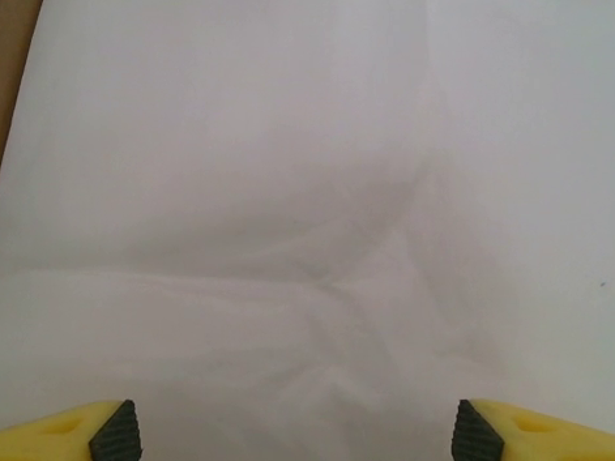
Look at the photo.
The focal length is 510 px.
### How far away does the surface at 206,293 sit from the point where this was shot in cm? Tell me briefly.
I'd say 10.9 centimeters.

### I'd like the distance from the camera to the surface at 378,193. (Unit: cm) Tell me briefly.
11.8 centimeters, roughly.

### Using depth, how far is the surface at 461,291 from the surface at 378,193 in cm? Tell me briefly.
My estimate is 2.8 centimeters.

